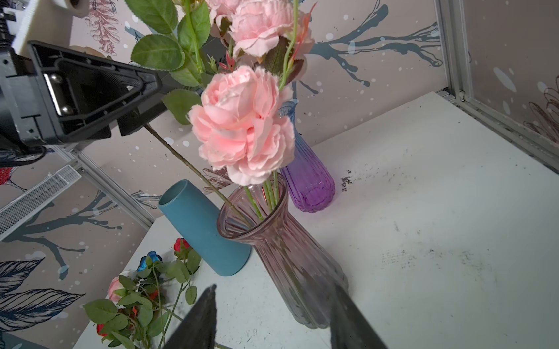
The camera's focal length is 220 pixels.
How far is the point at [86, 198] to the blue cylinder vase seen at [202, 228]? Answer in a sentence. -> Going straight from the point at [86, 198] to the blue cylinder vase seen at [202, 228] covers 69.9 centimeters.
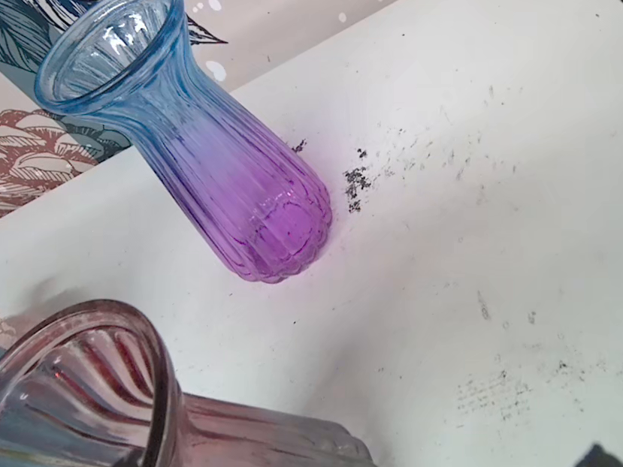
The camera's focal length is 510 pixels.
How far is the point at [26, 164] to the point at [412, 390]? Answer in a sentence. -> Going straight from the point at [26, 164] to the point at [412, 390] covers 57.6 centimeters.
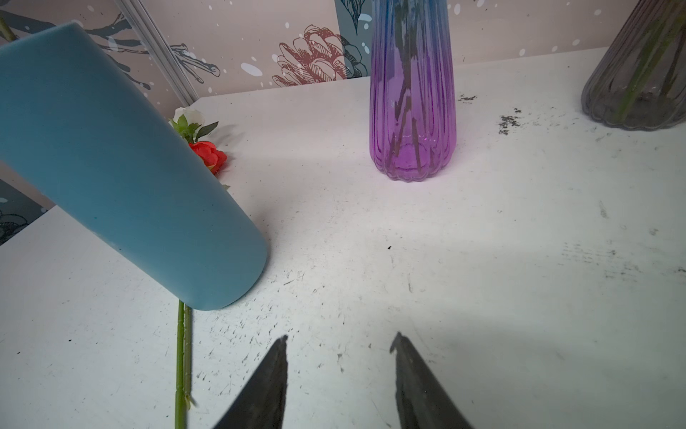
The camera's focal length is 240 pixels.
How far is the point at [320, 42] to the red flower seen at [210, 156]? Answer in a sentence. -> Going straight from the point at [320, 42] to the red flower seen at [210, 156] covers 37.8 centimeters.
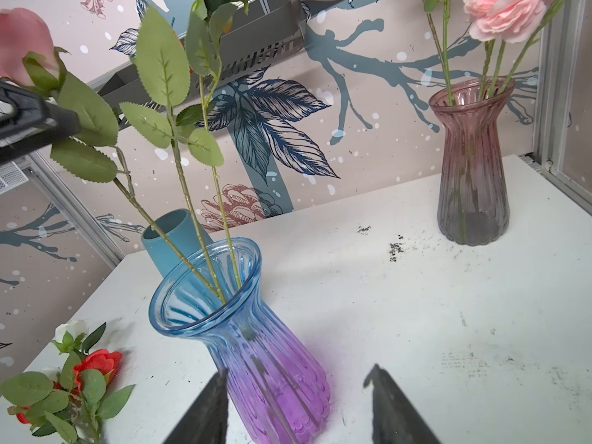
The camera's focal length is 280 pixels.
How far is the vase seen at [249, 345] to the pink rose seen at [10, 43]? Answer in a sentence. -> Going straight from the vase seen at [249, 345] to the pink rose seen at [10, 43] covers 30.5 centimeters.
